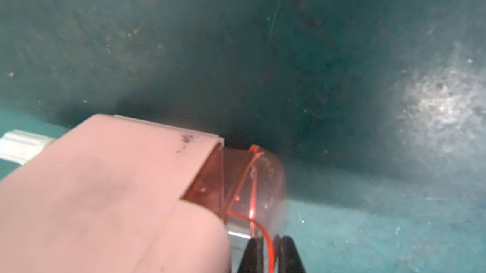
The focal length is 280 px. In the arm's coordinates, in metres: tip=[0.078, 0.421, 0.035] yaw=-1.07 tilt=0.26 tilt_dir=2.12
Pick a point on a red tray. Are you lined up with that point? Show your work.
Red tray: pixel (245, 180)
Where the gripper would land: (268, 227)
Error right in the picture ~ -0.009 m
Error up in the picture ~ 0.020 m
Picture right, in the arm's axes = (cos(yaw), sin(yaw)) = (cos(-1.07), sin(-1.07)) = (0.480, -0.877)
Picture up, in the arm's axes = (-sin(yaw), cos(yaw)) = (0.877, 0.480)
Move = error right * picture right + error up * picture up = -0.009 * (0.480, -0.877) + 0.020 * (0.877, 0.480) = (0.013, 0.017) m
New position = tip + move = (0.078, 0.421) + (0.013, 0.017) = (0.091, 0.438) m
Distance to move = sqrt(0.013**2 + 0.017**2) = 0.021 m
Lined up (within 0.02 m)? 0.021 >= 0.02, so no
